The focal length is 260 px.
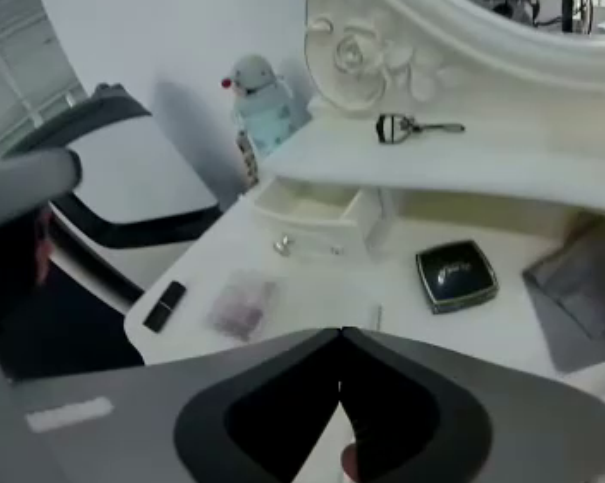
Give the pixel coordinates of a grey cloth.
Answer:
(588, 289)

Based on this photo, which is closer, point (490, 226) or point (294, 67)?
point (490, 226)

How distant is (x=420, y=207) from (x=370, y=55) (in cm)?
19.9

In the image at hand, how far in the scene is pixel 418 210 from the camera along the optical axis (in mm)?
308

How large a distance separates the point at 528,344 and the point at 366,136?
0.924ft

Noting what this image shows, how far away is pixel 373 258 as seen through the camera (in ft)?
0.95

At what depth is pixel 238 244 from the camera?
1.308 ft

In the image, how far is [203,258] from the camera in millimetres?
407

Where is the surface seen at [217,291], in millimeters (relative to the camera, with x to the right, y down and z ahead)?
(-112, 66, 343)

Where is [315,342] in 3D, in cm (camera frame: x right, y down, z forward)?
(0.4, 3.9, 9.8)

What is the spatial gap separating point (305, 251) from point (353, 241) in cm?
6.8

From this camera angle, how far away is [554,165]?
0.16m

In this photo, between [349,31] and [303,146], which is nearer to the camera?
[349,31]

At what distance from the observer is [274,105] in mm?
362

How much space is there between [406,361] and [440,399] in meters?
0.02

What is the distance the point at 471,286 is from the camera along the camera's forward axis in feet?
0.66

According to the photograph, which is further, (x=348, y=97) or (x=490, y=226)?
(x=348, y=97)

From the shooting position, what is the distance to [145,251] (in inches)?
20.62
